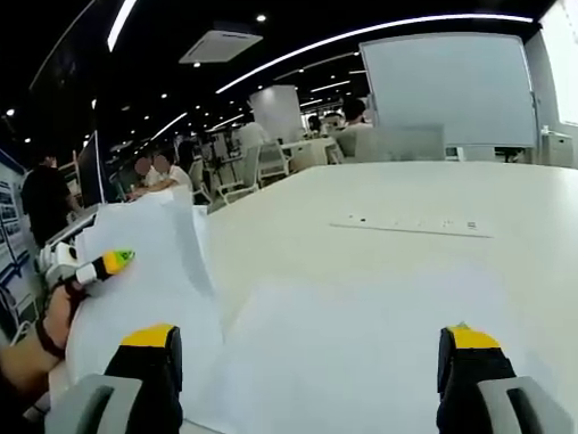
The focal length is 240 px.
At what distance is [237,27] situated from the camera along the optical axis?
240.8cm

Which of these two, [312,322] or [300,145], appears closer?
[312,322]

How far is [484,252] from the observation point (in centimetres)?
24.2

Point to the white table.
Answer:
[537,231]

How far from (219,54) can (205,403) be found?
3901 millimetres

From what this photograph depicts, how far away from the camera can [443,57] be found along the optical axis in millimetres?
775

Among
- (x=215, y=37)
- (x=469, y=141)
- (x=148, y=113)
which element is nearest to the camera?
(x=469, y=141)

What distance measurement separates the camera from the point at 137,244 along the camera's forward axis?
29.6 centimetres

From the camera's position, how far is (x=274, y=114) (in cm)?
481.8

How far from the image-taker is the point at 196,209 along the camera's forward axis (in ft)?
1.049

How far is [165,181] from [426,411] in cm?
279.0

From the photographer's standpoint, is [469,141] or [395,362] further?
[469,141]

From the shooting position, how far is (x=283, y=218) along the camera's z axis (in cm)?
55.2

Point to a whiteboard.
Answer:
(447, 89)

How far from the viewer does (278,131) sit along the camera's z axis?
16.106 feet

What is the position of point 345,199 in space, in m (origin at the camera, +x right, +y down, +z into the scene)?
(0.137, -0.042, 0.576)

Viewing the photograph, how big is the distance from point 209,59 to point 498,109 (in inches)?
146.04

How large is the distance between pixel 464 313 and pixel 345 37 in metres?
4.486

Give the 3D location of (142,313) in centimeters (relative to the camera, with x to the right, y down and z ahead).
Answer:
(-19.4, 12.3, 25.2)
